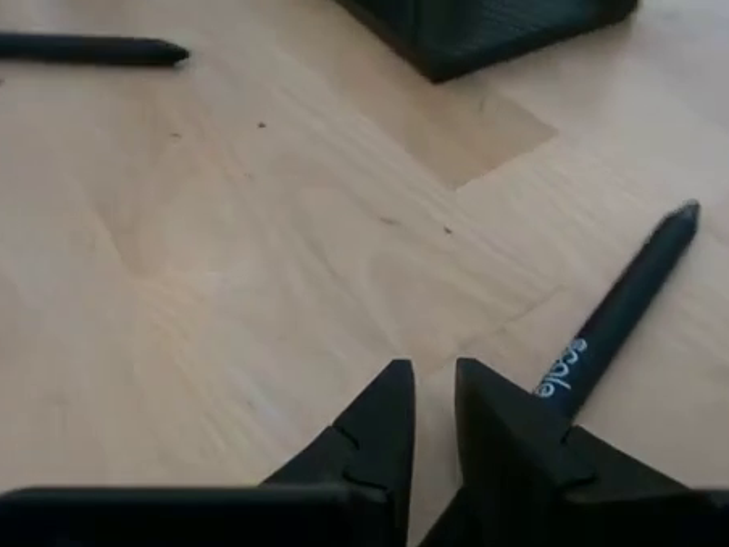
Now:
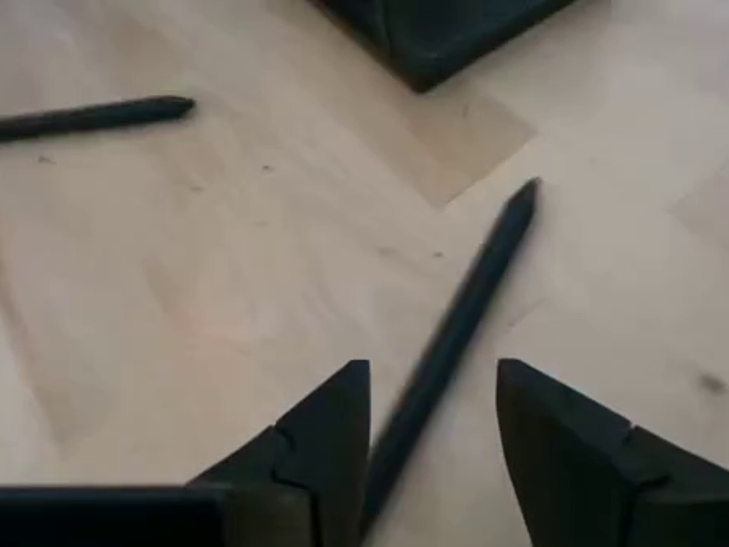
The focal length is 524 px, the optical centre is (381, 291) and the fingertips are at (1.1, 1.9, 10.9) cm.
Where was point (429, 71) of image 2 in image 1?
[449, 66]
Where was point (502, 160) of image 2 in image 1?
[520, 154]
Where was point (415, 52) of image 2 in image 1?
[437, 48]
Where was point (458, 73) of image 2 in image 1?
[475, 72]
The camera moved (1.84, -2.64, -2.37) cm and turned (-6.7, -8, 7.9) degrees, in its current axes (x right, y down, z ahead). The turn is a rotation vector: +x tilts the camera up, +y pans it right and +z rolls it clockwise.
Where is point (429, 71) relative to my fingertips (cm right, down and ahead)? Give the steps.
In image 1: (449, 66)
Lens distortion: small
Corrected for the turn = (449, 66) rotated by (6.7, 8, -7.9) degrees = (492, -31)
Parallax in y = -31 − 71 = -102 px
Pixels from centre = -31 − 291 = -322 px
Depth = (focal length × move down − pixels from centre × move ahead) ÷ parallax = (524 × (-2.64) − (-322) × (-2.37)) ÷ (-102) = (-1383.36 − 763.14) ÷ (-102) = -2146.5 ÷ (-102) = 21.0 cm
Right of the camera = (x − centre x) × depth ÷ focal length = (429 − 381) × 21.0 ÷ 524 = 1.9 cm
Down from the camera = (y − centre y) × depth ÷ focal length = (71 − 291) × 21.0 ÷ 524 = -8.8 cm
From the fingertips = (right, down, depth) − fingertips = (1.9, -8.8, 21.0) − (1.1, 1.9, 10.9) = (0.8, -10.7, 10.1) cm
Would closing now pinch that exact spot? no
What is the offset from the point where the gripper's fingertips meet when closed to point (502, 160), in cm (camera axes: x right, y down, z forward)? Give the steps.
In image 1: (520, 154)
Lens distortion: small
Corrected for the turn = (520, 154) rotated by (6.7, 8, -7.9) degrees = (583, 53)
Parallax in y = 53 − 160 = -107 px
Pixels from centre = 53 − 291 = -238 px
Depth = (focal length × move down − pixels from centre × move ahead) ÷ parallax = (524 × (-2.64) − (-238) × (-2.37)) ÷ (-107) = (-1383.36 − 564.06) ÷ (-107) = -1947.42 ÷ (-107) = 18.2 cm
Right of the camera = (x − centre x) × depth ÷ focal length = (502 − 381) × 18.2 ÷ 524 = 4.2 cm
Down from the camera = (y − centre y) × depth ÷ focal length = (160 − 291) × 18.2 ÷ 524 = -4.5 cm
From the fingertips = (right, down, depth) − fingertips = (4.2, -4.5, 18.2) − (1.1, 1.9, 10.9) = (3.1, -6.4, 7.3) cm
Would closing now pinch that exact spot? no
